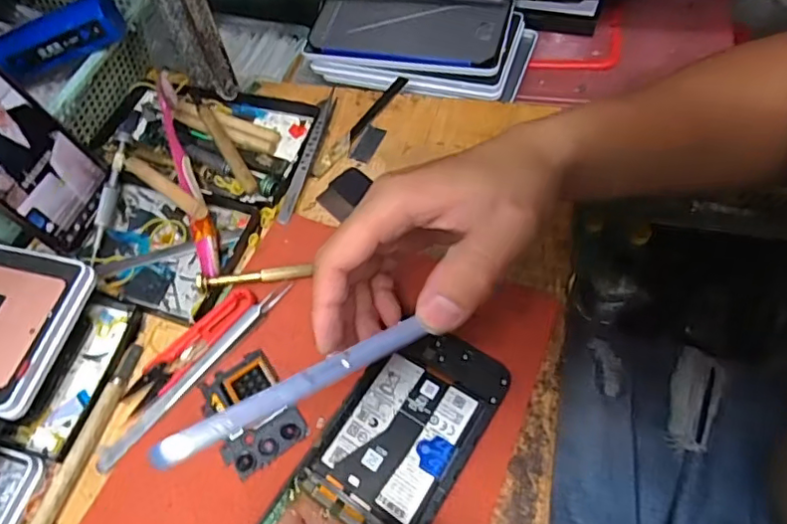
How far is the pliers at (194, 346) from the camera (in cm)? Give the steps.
Opposite edges: (124, 404), (249, 290)
Actual size across the line of sight ≈ 10.8 cm
Size in pixels = √((249 − 124)² + (404 − 290)²) = 169 px
Focal length ≈ 580 px
Depth = focal length × actual size ÷ size in pixels = 580 × 10.8 ÷ 169 = 37.1 cm
